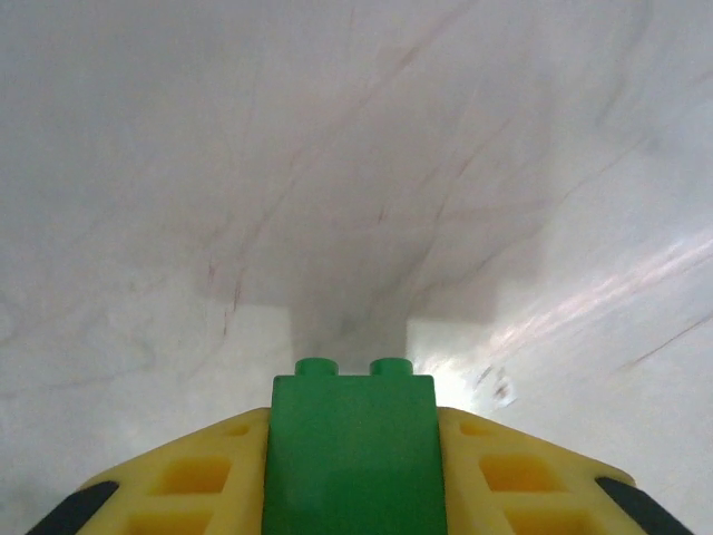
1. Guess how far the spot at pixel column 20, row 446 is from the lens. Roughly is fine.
15 cm
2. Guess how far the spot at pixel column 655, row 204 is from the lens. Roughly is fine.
11 cm
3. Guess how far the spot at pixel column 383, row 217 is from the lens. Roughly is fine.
11 cm
